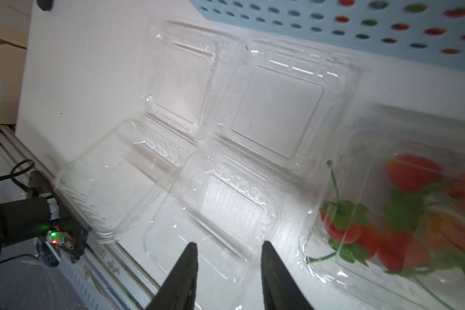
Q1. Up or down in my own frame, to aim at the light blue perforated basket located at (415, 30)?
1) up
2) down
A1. 1) up

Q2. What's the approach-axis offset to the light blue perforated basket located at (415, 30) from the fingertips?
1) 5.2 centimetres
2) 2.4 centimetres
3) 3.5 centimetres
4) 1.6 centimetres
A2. 1) 5.2 centimetres

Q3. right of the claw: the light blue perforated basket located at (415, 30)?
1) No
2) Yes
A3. 2) Yes

